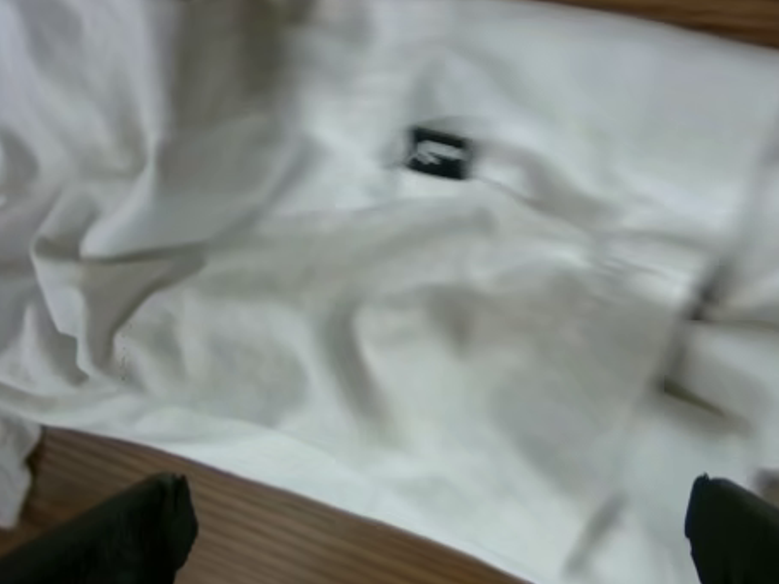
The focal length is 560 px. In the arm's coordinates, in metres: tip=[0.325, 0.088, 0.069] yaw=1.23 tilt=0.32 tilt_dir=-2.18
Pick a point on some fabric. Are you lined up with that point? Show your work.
Fabric: pixel (473, 353)
Going straight down, the gripper lands at: (522, 327)
Error right in the image ≈ -0.015 m
Error up in the image ≈ -0.009 m
Image right, in the arm's axes = (cos(yaw), sin(yaw)) = (cos(1.23), sin(1.23)) = (0.334, 0.942)
Image up, in the arm's axes = (-sin(yaw), cos(yaw)) = (-0.942, 0.334)
Move = error right * image right + error up * image up = -0.015 * (0.334, 0.942) + (-0.009) * (-0.942, 0.334) = (0.003, -0.017) m
Goal = tip + move = (0.325, 0.088) + (0.003, -0.017) = (0.328, 0.071) m
Distance to move = sqrt(0.003^2 + (-0.017)^2) = 0.017 m
Lined up (within 0.02 m)? 0.017 < 0.02, so yes
